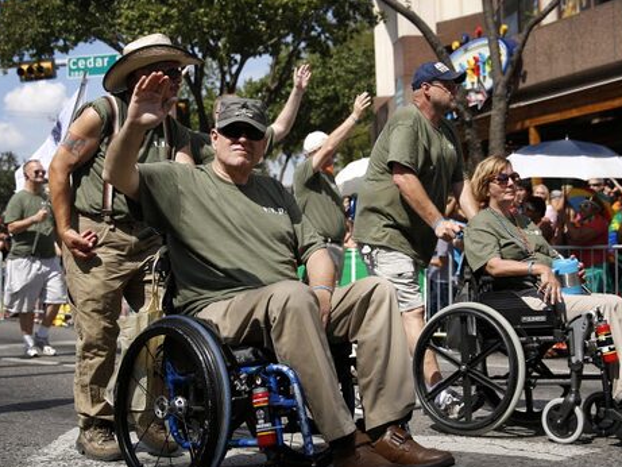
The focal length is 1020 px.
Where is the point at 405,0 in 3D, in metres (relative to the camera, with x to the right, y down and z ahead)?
(2.80, -6.93, 30.59)

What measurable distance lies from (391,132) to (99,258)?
1881 mm

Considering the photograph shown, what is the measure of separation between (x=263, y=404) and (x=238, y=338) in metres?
0.34

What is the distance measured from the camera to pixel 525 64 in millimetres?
21265

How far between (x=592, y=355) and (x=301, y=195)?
288 centimetres

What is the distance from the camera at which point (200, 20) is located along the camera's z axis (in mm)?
23614

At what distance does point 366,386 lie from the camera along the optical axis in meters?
3.65

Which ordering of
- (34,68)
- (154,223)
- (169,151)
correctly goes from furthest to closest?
(34,68), (169,151), (154,223)

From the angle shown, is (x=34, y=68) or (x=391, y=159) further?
(x=34, y=68)

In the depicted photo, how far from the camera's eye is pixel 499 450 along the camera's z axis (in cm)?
489

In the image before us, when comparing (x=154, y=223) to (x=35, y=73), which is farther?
(x=35, y=73)

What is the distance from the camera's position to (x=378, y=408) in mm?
3607

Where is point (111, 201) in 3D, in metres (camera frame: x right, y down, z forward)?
(-0.91, -0.14, 4.64)

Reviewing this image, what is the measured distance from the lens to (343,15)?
1034 inches

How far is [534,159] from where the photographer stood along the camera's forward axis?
1305cm

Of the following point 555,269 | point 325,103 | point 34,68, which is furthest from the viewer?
point 325,103

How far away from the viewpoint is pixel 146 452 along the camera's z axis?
394 cm

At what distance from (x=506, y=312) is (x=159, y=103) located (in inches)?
92.8

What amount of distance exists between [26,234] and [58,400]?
388 centimetres

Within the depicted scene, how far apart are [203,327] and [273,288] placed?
28cm

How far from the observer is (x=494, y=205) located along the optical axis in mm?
5936

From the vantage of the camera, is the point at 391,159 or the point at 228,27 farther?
the point at 228,27

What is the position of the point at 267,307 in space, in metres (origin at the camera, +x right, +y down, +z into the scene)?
(-0.15, 0.26, 3.61)
